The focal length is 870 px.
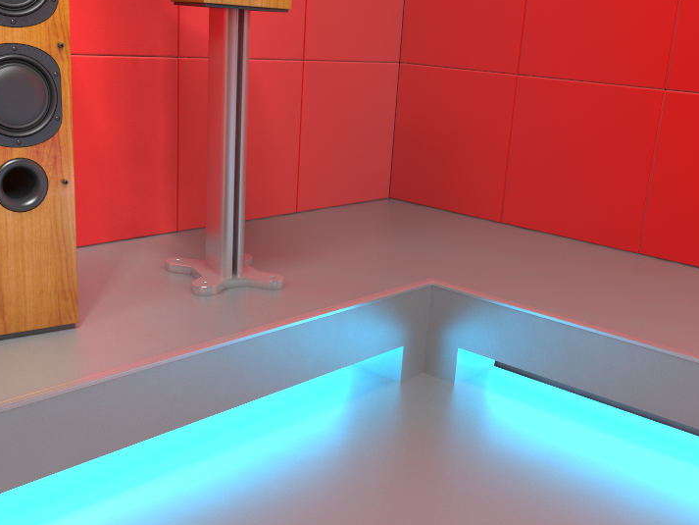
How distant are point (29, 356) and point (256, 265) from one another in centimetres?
79

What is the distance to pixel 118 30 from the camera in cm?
230

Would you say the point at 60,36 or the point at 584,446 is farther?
the point at 584,446

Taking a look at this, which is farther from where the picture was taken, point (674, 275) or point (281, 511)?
point (674, 275)

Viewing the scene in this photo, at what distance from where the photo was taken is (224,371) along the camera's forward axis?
5.72 feet

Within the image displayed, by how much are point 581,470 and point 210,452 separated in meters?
0.79

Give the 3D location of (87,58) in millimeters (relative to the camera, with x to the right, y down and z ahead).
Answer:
(-668, -520, 2250)

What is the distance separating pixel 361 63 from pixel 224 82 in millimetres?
1139

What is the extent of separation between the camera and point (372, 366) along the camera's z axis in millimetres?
2288

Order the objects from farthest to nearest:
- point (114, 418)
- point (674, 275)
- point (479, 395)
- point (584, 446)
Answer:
point (674, 275)
point (479, 395)
point (584, 446)
point (114, 418)

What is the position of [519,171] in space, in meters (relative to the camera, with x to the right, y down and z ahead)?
(0.57, -0.31, 2.93)

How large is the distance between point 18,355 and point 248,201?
1.27 m

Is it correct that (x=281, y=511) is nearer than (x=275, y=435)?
Yes

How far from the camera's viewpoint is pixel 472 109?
3015 mm

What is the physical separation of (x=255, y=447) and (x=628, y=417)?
92 centimetres

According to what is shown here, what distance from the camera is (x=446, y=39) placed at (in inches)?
120

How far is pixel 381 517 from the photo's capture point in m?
1.60

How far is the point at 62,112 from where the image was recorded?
1632mm

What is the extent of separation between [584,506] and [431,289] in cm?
74

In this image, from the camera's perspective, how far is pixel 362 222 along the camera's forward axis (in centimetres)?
288

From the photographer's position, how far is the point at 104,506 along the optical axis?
1581 millimetres

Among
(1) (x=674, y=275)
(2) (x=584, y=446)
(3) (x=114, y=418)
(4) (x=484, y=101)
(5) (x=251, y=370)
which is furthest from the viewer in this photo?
(4) (x=484, y=101)

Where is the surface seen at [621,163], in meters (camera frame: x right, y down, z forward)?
(0.84, -0.31, 2.69)
